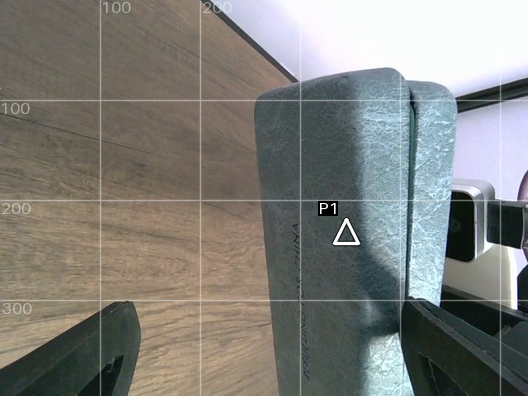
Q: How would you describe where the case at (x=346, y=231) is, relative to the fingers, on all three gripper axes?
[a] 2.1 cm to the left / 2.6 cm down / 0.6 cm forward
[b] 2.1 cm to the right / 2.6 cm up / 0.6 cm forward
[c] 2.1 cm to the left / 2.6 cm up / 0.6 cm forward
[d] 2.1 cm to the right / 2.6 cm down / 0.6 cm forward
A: b
